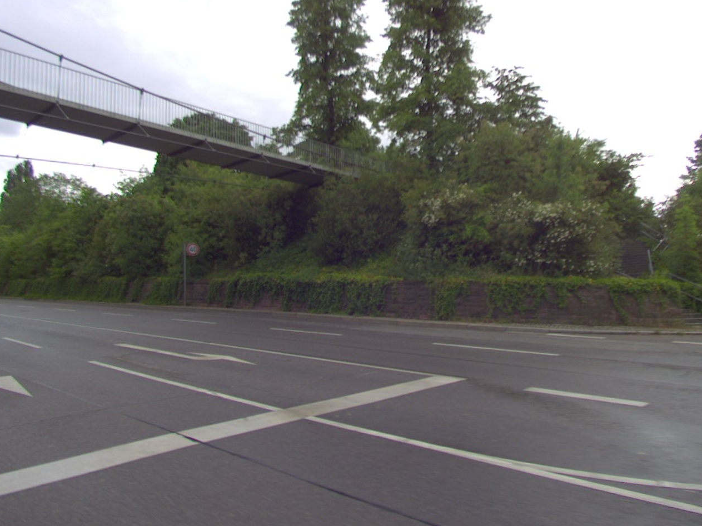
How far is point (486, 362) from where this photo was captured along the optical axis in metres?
9.96

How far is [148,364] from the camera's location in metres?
10.5

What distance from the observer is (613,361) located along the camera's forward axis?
9.62 metres

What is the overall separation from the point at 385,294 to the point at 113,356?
959 centimetres

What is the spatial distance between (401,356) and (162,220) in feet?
84.1

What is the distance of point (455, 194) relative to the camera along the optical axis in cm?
1924

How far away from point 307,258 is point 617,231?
13258 millimetres

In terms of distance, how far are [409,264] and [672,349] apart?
394 inches

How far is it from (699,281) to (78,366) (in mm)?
19970

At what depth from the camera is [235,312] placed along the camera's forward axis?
2428 cm

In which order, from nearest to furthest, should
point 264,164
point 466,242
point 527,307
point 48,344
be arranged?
1. point 48,344
2. point 527,307
3. point 466,242
4. point 264,164

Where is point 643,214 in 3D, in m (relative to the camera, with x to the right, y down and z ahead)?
(20.52, -3.35, 37.65)

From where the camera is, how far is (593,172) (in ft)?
81.4

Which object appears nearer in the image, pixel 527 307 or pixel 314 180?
pixel 527 307

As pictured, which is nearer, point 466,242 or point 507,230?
point 507,230

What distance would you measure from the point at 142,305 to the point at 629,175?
84.8ft

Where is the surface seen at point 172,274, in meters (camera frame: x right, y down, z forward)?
(-9.31, 0.56, 29.71)

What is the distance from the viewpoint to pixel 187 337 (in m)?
15.3

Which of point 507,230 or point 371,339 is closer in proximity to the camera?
point 371,339

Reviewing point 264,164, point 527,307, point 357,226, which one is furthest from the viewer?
point 264,164

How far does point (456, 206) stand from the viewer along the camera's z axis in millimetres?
18087

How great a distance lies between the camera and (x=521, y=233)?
649 inches

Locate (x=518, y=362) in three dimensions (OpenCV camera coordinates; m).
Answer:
(2.99, 1.72, 9.65)
